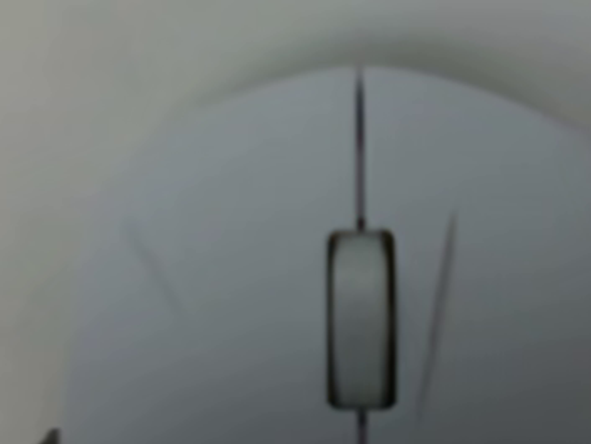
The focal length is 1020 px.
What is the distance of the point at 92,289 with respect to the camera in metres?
0.103

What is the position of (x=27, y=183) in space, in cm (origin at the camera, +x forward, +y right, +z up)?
(11.9, -3.1, 0.4)

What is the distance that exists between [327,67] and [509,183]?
0.082 ft

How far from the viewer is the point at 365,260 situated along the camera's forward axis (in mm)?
99

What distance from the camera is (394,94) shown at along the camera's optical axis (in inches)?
4.09

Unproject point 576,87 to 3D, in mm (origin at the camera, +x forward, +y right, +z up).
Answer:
(112, 31, 15)

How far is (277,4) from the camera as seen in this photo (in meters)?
0.112

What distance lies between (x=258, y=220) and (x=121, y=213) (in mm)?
14

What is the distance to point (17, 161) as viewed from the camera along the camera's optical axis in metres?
0.119

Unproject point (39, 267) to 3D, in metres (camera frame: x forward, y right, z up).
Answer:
(0.122, -0.030, -0.005)

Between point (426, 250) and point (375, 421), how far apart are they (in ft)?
0.057

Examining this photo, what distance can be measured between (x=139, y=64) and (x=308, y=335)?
0.038 m

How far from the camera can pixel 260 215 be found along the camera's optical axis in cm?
10.1

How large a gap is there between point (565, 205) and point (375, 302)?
0.022 metres

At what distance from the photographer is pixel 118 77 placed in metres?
0.116

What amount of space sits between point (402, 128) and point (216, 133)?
19 mm

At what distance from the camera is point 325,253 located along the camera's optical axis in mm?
100

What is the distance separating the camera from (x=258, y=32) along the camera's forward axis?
11.3cm
